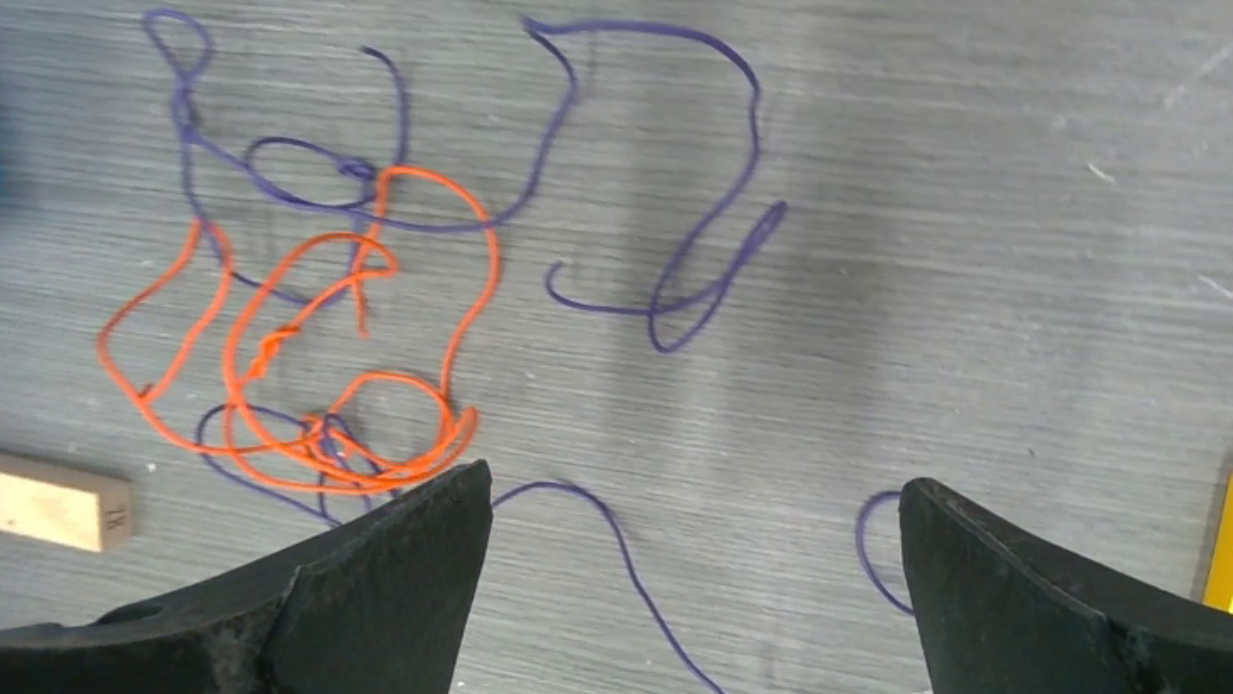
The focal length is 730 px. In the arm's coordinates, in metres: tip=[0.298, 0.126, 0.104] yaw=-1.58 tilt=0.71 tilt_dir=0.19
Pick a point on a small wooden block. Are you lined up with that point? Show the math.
Small wooden block: pixel (56, 505)
Where the gripper would land, going straight down: (743, 406)
Offset right in the picture ≈ -0.257 m
Offset up in the picture ≈ -0.044 m
Picture right, in the arm's axes = (cos(yaw), sin(yaw)) = (cos(-1.58), sin(-1.58)) = (-0.009, -1.000)
Picture up, in the arm's axes = (-sin(yaw), cos(yaw)) = (1.000, -0.009)
Move = offset right × picture right + offset up × picture up = -0.257 × (-0.009, -1.000) + (-0.044) × (1.000, -0.009) = (-0.042, 0.257) m
Goal = tip + move = (0.298, 0.126) + (-0.042, 0.257) = (0.256, 0.383) m
Distance to move = √((-0.042)² + 0.257²) = 0.260 m
Lined up (within 0.02 m)? 0.260 ≥ 0.02, so no
